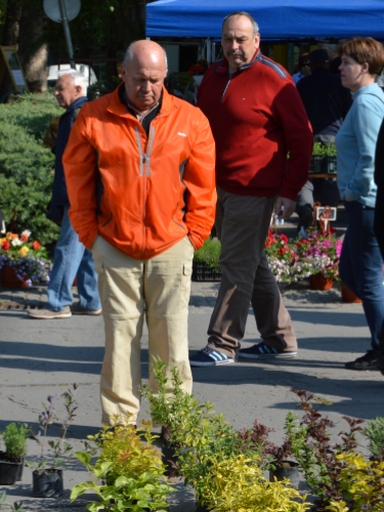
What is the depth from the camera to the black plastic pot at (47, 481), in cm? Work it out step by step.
Edges: (32, 482), (63, 482)
True size across the view ≈ 12.8 cm
Size in pixels = 63 - 32 = 31 px
Focal length ≈ 2250 px
Distance = focal length × true size / size in pixels = 2250 × 12.8 / 31 = 929.0 cm
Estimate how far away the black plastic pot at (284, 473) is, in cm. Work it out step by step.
Edges: (269, 474), (299, 474)
True size across the view ≈ 12.2 cm
Size in pixels = 299 - 269 = 30 px
Distance = focal length × true size / size in pixels = 2250 × 12.2 / 30 = 915.0 cm
